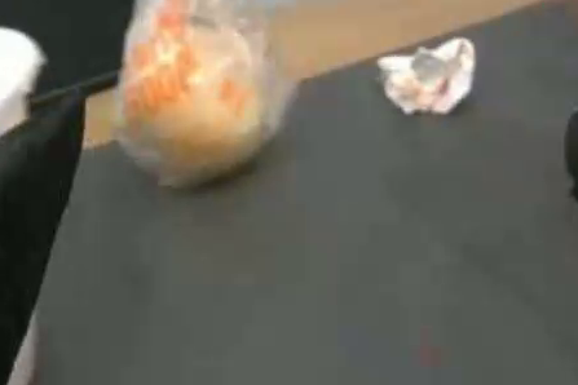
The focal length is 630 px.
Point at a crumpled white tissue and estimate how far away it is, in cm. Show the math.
Position in the image: (429, 76)
Endpoints: (385, 94), (475, 69)
Apparent span = √((475 − 385)² + (94 − 69)²) = 93 px
Real span ≈ 5.7 cm
Depth = focal length × real span ÷ apparent span = 630 × 5.7 ÷ 93 = 38.6 cm
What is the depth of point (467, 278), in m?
0.246
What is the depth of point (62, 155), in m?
0.117
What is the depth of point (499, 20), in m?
0.519
